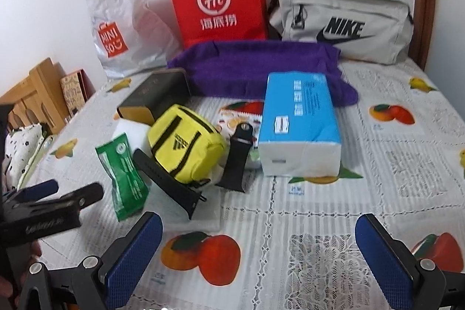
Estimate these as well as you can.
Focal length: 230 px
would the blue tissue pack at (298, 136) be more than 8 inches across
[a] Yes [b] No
[b]
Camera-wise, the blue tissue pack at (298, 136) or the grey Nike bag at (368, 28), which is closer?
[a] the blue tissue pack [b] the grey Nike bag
[a]
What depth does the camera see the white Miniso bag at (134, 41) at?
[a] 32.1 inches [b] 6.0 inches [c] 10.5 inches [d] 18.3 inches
[d]
